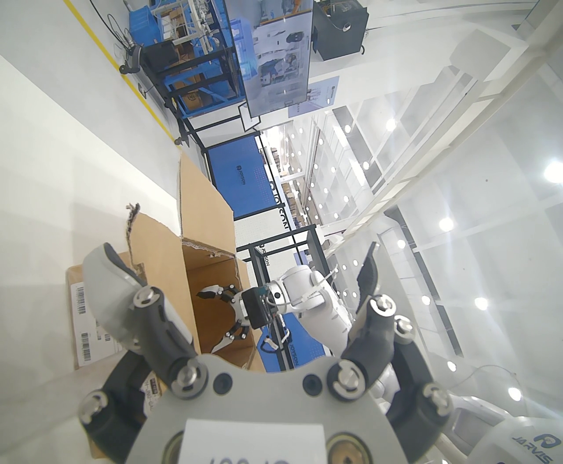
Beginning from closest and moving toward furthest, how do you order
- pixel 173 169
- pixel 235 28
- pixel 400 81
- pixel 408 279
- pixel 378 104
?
pixel 235 28 → pixel 173 169 → pixel 400 81 → pixel 378 104 → pixel 408 279

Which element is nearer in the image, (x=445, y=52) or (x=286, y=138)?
(x=445, y=52)

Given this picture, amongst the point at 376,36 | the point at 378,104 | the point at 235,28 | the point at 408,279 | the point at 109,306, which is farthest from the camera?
the point at 408,279

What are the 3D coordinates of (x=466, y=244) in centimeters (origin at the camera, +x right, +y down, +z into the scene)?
(395.0, 18.7, 402.4)

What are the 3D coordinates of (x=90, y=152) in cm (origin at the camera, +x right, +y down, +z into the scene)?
(-31.5, -14.7, 35.3)

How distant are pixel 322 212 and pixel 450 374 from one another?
4.762 meters

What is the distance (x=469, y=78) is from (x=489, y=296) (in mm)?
4069

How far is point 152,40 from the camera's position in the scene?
2023 millimetres

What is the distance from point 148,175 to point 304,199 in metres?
4.459

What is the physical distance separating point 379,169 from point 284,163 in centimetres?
231.8

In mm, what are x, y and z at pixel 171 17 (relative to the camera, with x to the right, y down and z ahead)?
(-1040, -2324, 2055)

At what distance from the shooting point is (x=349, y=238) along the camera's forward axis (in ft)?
20.559

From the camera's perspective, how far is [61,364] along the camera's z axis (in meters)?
0.209

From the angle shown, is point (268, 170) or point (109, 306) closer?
point (109, 306)

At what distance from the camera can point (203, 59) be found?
2.070 metres

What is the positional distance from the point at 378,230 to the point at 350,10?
4777mm

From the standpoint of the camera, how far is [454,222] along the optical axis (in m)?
4.161

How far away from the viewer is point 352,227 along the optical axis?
581.5 cm

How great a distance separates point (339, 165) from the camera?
5.540 metres

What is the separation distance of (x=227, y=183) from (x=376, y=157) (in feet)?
12.095

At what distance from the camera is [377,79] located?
11.097 ft

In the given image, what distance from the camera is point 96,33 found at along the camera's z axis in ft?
4.730

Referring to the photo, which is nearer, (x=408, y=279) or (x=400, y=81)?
(x=400, y=81)
